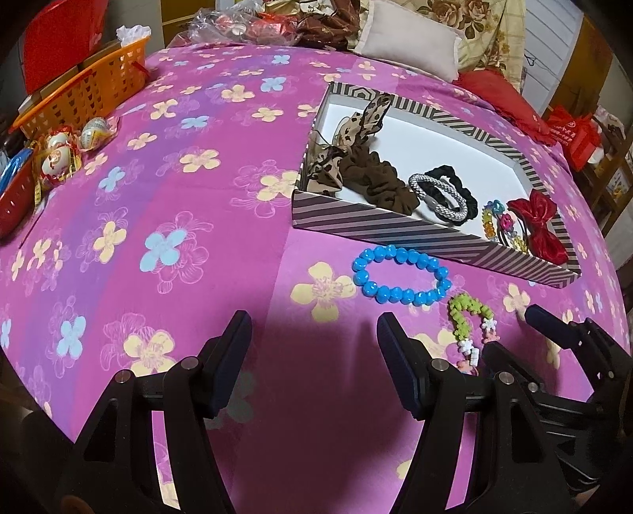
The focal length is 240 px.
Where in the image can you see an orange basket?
[85,92]

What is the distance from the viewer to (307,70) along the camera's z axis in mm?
372

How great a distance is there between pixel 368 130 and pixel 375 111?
0.073 feet

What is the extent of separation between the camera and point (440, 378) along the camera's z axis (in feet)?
0.22

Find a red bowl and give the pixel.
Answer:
[14, 197]

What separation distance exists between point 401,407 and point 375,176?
166mm

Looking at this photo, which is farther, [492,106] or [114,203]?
[492,106]

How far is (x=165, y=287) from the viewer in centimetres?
14.3

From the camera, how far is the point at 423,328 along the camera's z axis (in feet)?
0.49

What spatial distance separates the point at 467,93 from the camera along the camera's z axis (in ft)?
1.38

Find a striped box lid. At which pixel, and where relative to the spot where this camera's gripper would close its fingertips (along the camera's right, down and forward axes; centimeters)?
(376, 227), offset (4.2, -5.6, 2.8)

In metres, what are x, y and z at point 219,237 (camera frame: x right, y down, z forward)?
(-0.068, -0.016, 0.167)

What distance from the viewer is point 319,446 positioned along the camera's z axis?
107 mm

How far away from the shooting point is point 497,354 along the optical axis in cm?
11.6

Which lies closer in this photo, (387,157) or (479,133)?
(387,157)

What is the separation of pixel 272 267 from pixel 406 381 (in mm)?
111

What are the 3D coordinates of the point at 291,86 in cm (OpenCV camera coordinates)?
(-3.3, -26.6, 30.8)

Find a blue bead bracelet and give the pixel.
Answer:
[402, 278]

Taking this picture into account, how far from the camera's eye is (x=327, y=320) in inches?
5.75

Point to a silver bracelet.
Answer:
(433, 195)

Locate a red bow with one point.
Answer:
(540,225)

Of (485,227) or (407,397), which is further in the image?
(485,227)

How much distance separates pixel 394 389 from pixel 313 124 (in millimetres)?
208
